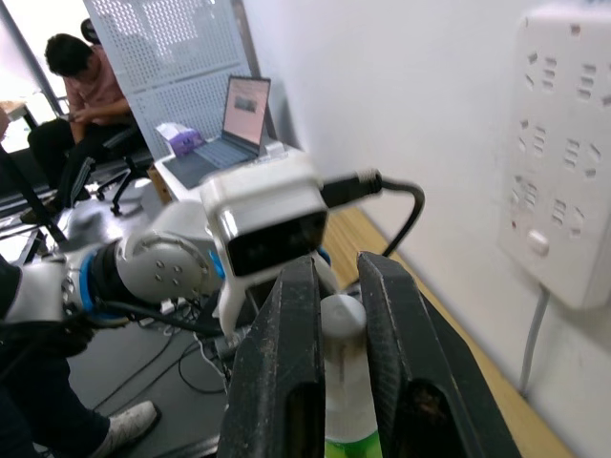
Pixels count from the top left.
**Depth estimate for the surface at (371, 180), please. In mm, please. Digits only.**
187

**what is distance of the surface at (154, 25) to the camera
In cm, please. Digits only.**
117

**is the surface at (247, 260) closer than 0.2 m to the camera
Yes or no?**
yes

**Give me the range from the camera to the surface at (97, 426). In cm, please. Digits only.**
103

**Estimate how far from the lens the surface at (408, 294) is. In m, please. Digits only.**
0.08

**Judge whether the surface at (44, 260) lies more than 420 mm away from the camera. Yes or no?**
no

